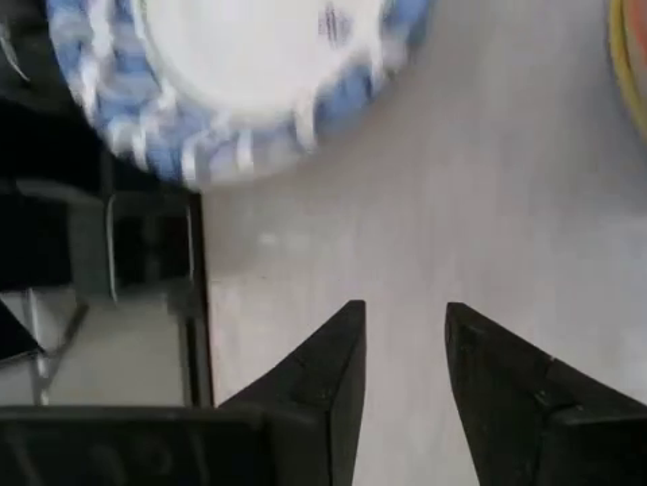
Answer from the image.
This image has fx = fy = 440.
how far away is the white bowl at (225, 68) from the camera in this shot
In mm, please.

about 215 millimeters

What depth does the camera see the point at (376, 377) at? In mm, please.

about 206 millimeters

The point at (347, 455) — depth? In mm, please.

about 76 millimeters

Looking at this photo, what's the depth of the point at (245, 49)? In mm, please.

about 212 millimeters

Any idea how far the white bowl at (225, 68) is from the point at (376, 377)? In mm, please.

about 164 millimeters

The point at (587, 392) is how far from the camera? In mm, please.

about 59 millimeters

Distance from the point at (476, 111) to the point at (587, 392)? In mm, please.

about 140 millimeters

